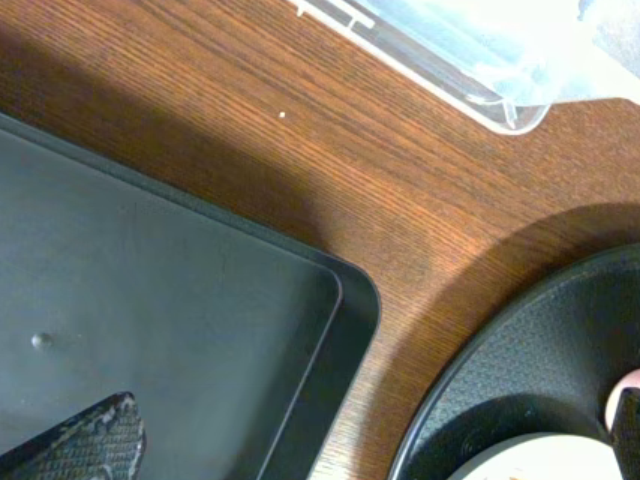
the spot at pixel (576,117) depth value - 11.2 inches
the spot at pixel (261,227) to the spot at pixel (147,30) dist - 4.1 inches
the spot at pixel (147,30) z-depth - 9.4 inches
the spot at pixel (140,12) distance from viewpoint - 9.3 inches
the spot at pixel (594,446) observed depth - 11.4 inches
